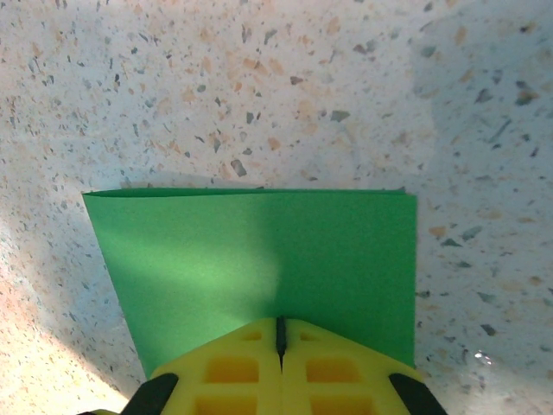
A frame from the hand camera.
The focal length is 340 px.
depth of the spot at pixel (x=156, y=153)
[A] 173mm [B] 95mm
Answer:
[B]
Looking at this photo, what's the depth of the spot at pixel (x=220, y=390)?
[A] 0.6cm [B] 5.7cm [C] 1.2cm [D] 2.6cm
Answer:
[B]
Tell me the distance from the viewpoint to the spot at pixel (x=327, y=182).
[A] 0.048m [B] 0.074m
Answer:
[B]
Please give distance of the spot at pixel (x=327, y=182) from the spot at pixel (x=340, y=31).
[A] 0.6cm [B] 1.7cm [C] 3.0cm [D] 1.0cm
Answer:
[C]
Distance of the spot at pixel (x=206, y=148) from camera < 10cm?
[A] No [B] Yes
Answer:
[B]
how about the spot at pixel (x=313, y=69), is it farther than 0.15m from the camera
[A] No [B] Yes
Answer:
[A]
